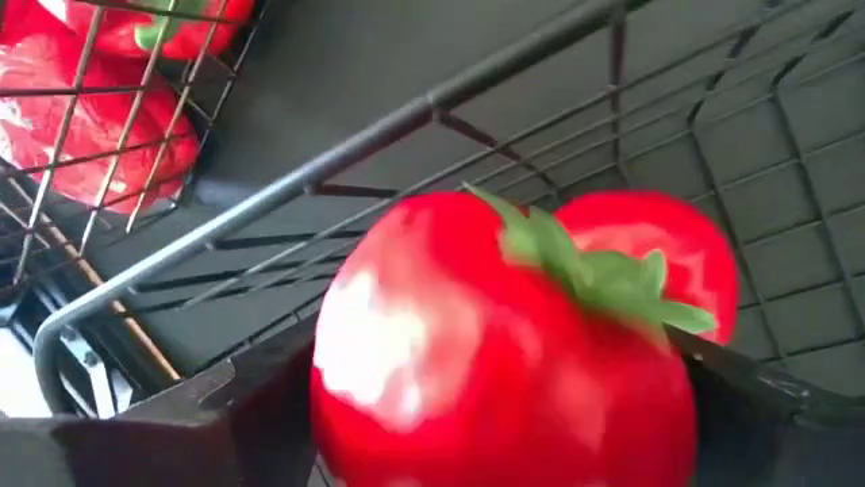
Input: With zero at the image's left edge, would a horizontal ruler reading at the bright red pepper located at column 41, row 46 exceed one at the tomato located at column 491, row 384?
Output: no
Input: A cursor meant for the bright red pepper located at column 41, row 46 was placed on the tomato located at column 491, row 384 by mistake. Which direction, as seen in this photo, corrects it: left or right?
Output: left
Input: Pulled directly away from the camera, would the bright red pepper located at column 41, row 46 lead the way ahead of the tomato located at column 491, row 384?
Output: yes
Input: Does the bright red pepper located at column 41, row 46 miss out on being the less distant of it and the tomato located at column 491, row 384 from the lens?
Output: yes
